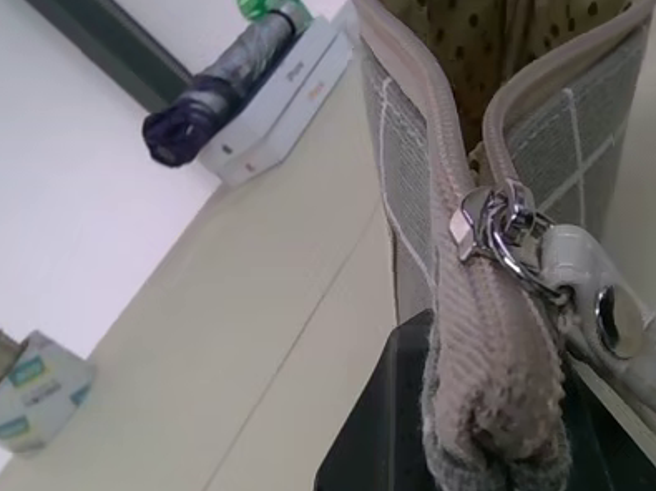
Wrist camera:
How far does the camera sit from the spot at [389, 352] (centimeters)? Looks like 7.6 centimeters.
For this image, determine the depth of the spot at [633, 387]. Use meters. It's 0.069 meters away.
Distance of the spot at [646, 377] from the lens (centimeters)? Close to 6.9 centimeters.
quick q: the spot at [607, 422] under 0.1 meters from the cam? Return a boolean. True
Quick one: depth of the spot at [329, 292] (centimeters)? That's 33.2 centimeters.
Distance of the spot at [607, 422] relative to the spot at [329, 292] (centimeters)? Roughly 26.9 centimeters.
